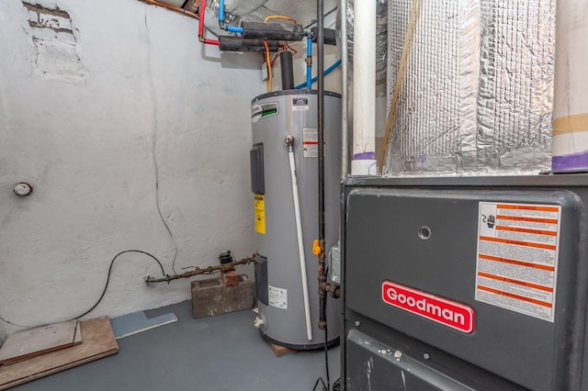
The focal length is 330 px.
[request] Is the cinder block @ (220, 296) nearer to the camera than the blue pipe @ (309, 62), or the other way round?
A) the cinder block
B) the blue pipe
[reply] B) the blue pipe
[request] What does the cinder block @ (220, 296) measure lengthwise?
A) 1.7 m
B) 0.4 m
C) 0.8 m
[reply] B) 0.4 m
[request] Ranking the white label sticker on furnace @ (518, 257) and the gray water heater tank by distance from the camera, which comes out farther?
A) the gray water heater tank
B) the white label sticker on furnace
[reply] A) the gray water heater tank
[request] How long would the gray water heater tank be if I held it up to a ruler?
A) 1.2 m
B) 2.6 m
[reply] A) 1.2 m
